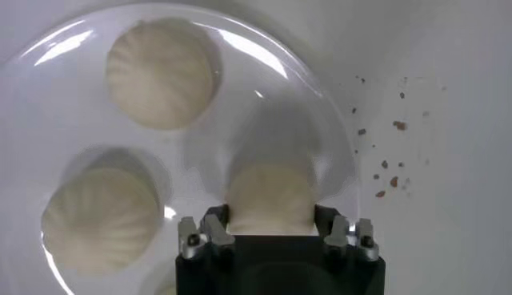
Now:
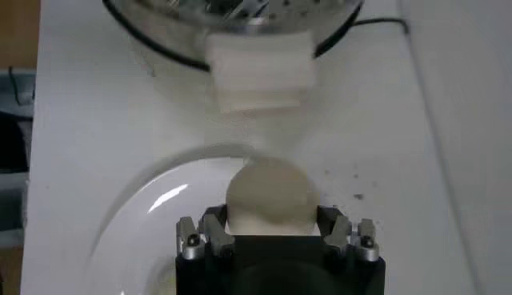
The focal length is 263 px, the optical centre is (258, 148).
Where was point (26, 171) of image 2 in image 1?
out of view
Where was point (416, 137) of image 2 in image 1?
out of view
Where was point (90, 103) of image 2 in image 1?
out of view
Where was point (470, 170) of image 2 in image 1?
out of view
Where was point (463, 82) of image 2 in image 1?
out of view
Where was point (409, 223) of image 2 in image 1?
[468, 182]
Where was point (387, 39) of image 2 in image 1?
out of view
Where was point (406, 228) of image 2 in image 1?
[462, 189]
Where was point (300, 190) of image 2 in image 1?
moved
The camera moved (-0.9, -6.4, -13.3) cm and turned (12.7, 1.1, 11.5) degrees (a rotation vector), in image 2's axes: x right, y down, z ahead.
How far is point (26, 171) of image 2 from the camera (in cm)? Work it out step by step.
Match in image 1: out of view, so can't triangulate
Estimated depth ~ 78.6 cm
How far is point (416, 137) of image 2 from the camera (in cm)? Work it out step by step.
Match in image 1: out of view, so can't triangulate
Estimated depth ~ 43.0 cm
